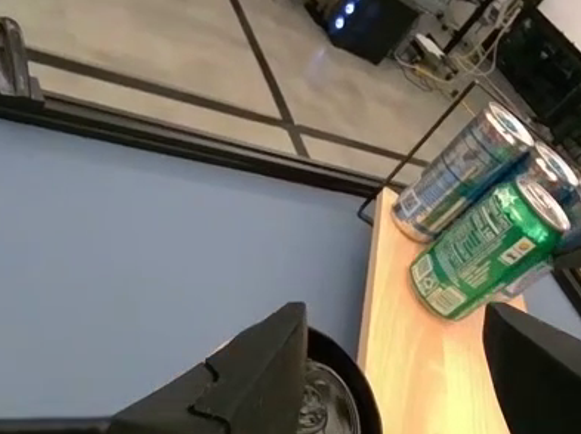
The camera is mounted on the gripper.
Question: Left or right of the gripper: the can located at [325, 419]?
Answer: Left.

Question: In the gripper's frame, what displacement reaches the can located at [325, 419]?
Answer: Left by 1.7 cm / down by 3.8 cm / forward by 1.2 cm.

